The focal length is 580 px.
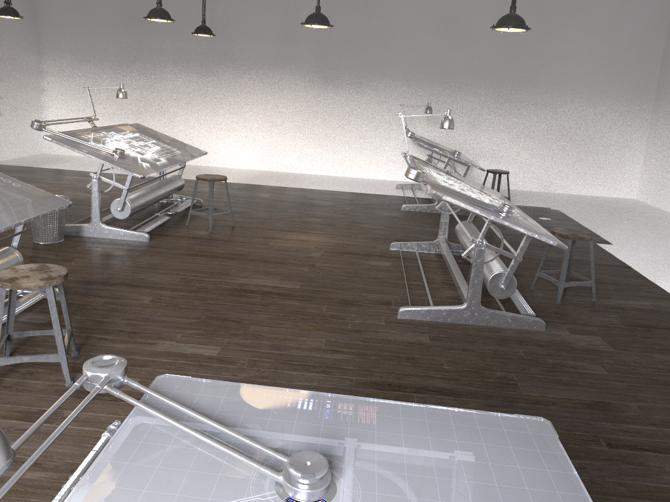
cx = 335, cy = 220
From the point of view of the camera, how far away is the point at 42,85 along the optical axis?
1010 centimetres

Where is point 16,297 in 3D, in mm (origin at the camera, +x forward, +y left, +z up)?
(2885, 1588, -384)

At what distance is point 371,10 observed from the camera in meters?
9.50

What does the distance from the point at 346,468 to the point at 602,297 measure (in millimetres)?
4136

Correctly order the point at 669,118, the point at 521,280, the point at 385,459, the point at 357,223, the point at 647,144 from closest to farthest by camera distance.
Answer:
the point at 385,459
the point at 521,280
the point at 357,223
the point at 669,118
the point at 647,144

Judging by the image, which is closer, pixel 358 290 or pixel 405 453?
pixel 405 453

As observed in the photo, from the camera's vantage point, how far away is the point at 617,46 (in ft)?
30.8

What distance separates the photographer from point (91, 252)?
4.84 m

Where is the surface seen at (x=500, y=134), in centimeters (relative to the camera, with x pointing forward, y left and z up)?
(980, -279, 146)

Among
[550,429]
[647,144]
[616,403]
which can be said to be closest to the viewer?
[550,429]

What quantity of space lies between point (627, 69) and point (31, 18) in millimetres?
9888

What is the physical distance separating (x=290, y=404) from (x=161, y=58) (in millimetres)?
9587

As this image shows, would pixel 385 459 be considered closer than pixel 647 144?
Yes

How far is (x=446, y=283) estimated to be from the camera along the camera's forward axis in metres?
4.70

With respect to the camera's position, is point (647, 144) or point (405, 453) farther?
point (647, 144)

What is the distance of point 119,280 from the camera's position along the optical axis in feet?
13.9

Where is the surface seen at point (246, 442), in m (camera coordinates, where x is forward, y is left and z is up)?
(1.12, 0.17, -0.43)

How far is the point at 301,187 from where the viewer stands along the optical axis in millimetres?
8690

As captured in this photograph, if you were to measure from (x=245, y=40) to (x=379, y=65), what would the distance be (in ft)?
7.55

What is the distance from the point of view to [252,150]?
1012 centimetres

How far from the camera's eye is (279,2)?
31.4ft

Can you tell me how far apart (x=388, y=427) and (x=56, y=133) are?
15.6 ft

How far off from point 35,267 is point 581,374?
9.72 feet
